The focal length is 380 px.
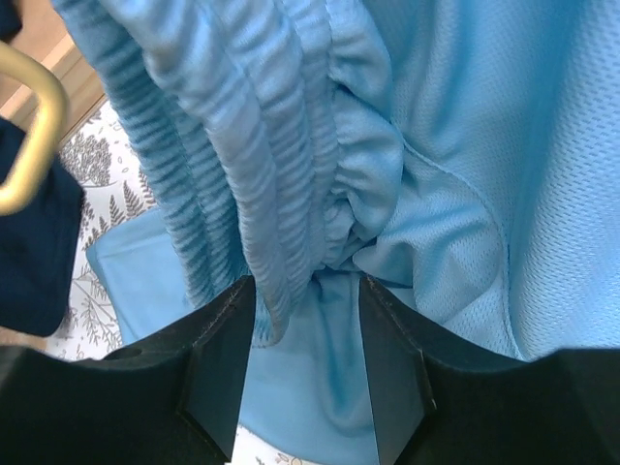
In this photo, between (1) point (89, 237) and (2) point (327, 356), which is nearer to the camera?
(2) point (327, 356)

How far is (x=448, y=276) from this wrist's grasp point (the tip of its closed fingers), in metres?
0.060

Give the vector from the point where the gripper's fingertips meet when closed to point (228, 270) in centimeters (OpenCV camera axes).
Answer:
(-3.2, -0.5, 0.8)

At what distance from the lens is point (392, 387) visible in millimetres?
90

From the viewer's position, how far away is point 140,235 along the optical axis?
29.7 centimetres

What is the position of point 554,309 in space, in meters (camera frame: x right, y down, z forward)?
(0.084, 0.025, 0.129)

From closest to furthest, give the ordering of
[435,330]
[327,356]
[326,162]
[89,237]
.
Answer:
[435,330] → [326,162] → [327,356] → [89,237]

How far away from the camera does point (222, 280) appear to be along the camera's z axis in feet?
0.516

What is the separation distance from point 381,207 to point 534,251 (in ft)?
0.196

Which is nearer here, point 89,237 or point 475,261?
point 475,261

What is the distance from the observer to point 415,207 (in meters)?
0.165

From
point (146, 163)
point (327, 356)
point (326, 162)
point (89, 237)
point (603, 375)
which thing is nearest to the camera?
point (603, 375)

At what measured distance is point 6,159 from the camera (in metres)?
0.318

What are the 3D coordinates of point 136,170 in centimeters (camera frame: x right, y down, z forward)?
(-14.7, -5.6, 32.0)

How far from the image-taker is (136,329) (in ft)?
0.962

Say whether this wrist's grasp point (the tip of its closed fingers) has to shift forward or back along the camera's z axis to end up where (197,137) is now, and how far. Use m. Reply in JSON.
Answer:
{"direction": "back", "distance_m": 0.030}

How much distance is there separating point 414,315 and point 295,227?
0.197ft

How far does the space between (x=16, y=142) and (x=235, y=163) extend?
31.5cm

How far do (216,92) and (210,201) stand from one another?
4.3cm

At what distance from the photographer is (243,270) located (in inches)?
6.41

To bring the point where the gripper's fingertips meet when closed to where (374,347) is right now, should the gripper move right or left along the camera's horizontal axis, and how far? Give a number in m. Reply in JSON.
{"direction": "right", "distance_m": 0.021}

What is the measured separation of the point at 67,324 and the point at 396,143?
316 mm

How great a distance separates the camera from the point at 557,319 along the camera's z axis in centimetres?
12.9

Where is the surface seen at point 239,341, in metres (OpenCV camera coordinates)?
(-0.022, 0.032, 0.116)

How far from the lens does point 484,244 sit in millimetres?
153
